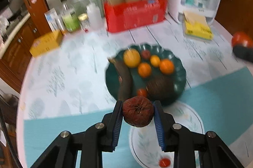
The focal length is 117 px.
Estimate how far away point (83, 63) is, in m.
0.399
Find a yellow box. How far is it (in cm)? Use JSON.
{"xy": [47, 43], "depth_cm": 42.0}
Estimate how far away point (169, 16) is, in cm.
57.9
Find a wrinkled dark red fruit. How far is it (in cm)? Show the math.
Location: (138, 110)
Opposite edges: (122, 111), (153, 111)
Apparent size = 153 - 122 = 31 px
True size ≈ 3.0 cm
Depth = focal length * true size / apparent size = 117 * 3.0 / 31 = 11.3 cm
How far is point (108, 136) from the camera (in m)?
0.072
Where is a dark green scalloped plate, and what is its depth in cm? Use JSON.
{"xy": [178, 66], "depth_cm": 35.6}
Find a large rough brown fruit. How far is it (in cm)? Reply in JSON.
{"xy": [160, 87], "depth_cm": 27.6}
